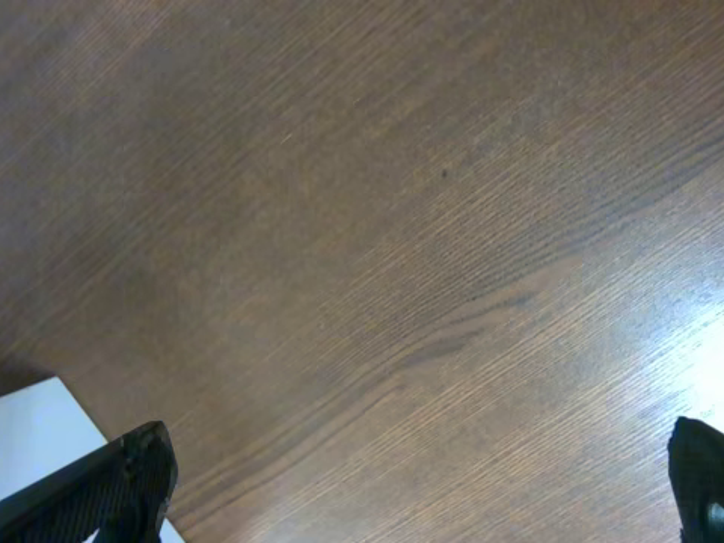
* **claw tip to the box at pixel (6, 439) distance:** 30.0 centimetres.
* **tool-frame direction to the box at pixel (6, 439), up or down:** Down.
